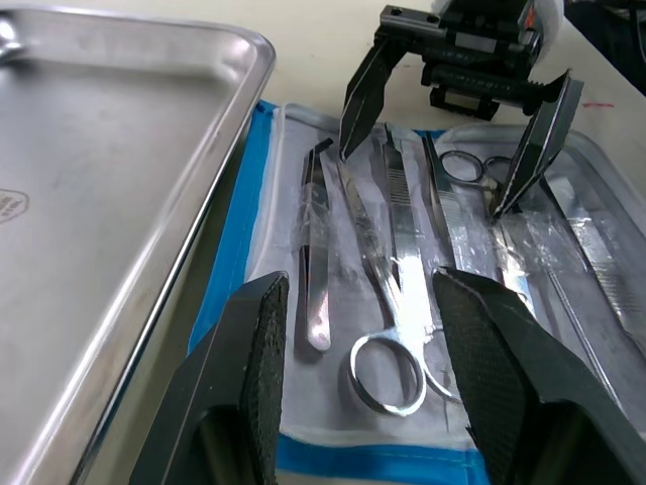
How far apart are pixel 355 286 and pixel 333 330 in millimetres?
20

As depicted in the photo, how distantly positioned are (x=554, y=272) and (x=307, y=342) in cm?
10.1

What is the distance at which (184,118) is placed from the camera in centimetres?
23.0

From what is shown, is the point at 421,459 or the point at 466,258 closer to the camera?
the point at 421,459

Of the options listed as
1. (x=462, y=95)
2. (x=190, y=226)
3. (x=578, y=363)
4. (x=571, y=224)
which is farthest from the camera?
(x=462, y=95)

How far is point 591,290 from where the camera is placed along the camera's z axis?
14.9 centimetres

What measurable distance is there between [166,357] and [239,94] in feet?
0.452

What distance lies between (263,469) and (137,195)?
157 mm

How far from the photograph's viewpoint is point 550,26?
0.637ft

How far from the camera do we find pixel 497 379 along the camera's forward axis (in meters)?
0.068

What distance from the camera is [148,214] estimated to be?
178mm

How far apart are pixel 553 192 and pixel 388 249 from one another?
0.092 m

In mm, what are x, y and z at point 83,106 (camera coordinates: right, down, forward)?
(-149, -83, 243)

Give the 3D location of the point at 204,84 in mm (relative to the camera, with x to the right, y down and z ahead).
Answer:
(-77, -100, 253)

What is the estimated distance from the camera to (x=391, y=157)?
195 mm

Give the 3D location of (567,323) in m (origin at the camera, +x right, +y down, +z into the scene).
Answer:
(0.086, 0.029, 0.140)

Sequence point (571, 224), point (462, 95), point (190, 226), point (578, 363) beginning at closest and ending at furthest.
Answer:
1. point (578, 363)
2. point (190, 226)
3. point (571, 224)
4. point (462, 95)

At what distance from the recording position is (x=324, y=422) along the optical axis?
0.114 m

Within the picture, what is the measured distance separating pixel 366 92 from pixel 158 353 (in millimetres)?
144

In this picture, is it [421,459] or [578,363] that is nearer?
[578,363]

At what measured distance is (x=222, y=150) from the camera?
0.172 meters

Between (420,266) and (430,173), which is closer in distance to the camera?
(420,266)

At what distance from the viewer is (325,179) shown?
0.181 metres
